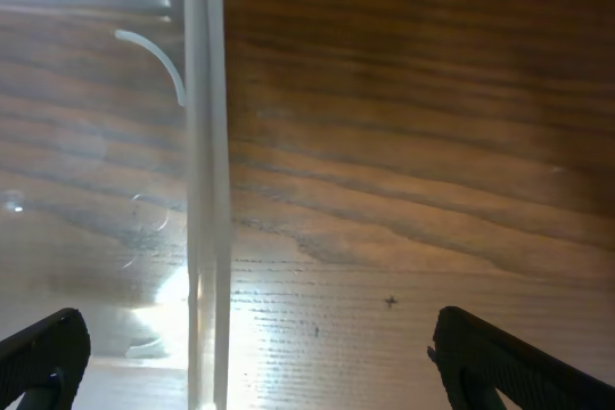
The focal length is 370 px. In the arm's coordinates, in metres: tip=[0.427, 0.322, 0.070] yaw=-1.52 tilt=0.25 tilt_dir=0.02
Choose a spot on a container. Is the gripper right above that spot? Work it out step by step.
Container: at (60, 180)
Going straight down, the gripper lands at: (253, 249)
Error right in the image ≈ -0.086 m
Error up in the image ≈ 0.031 m
Image right, in the arm's axes = (cos(yaw), sin(yaw)) = (cos(-1.52), sin(-1.52)) = (0.051, -0.999)
Image up, in the arm's axes = (-sin(yaw), cos(yaw)) = (0.999, 0.051)
Move = error right · image right + error up · image up = -0.086 · (0.051, -0.999) + 0.031 · (0.999, 0.051) = (0.027, 0.087) m
Target = tip + move = (0.427, 0.322) + (0.027, 0.087) = (0.454, 0.409) m
Length of the move = √(0.027² + 0.087²) = 0.091 m
Lined up (within 0.02 m)? 0.091 ≥ 0.02, so no
